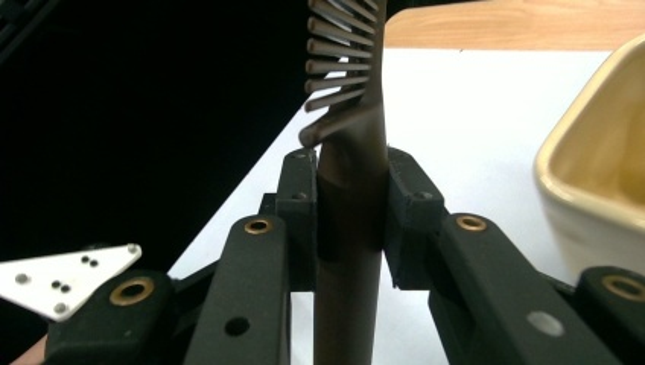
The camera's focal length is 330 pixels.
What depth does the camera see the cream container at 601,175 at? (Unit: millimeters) 171 millimeters
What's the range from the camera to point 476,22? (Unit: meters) 0.390 meters
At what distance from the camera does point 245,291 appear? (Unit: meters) 0.056 meters
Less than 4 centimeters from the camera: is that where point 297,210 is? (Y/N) N
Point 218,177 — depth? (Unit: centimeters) 114.2 centimeters
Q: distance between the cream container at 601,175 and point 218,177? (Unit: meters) 1.093 meters
